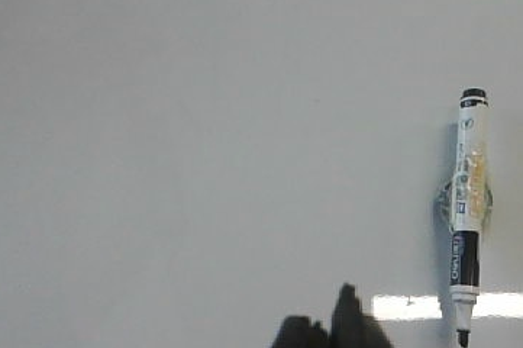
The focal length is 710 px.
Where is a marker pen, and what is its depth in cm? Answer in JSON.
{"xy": [471, 199], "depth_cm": 36.6}
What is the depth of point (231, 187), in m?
0.389
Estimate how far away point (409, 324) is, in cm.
37.5
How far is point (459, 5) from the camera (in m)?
0.417
